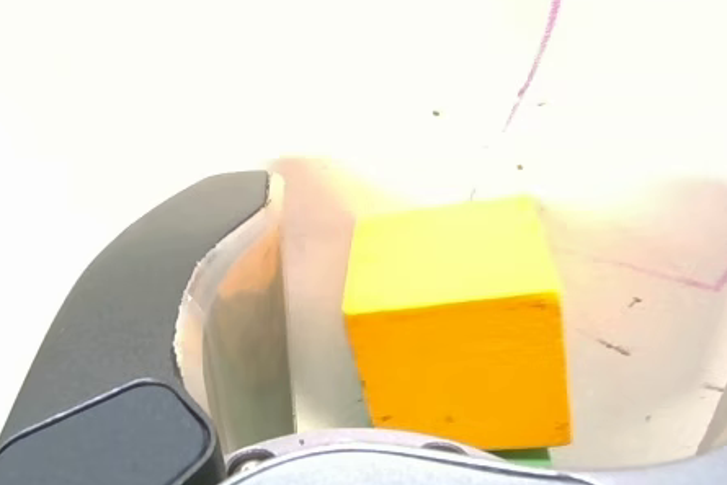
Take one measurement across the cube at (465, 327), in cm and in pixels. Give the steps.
Physical span ≈ 3.9 cm
Opposite edges: (348, 337), (560, 319)
Apparent span = sqrt((560 - 348)^2 + (337 - 319)^2) = 213 px
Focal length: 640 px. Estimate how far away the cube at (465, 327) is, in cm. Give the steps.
Depth = focal length * physical span / apparent span = 640 * 3.9 / 213 = 11.7 cm
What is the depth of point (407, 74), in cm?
13.9
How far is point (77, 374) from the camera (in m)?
0.076
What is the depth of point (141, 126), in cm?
15.8
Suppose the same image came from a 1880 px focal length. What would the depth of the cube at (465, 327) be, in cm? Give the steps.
Depth = focal length * physical span / apparent span = 1880 * 3.9 / 213 = 34.4 cm
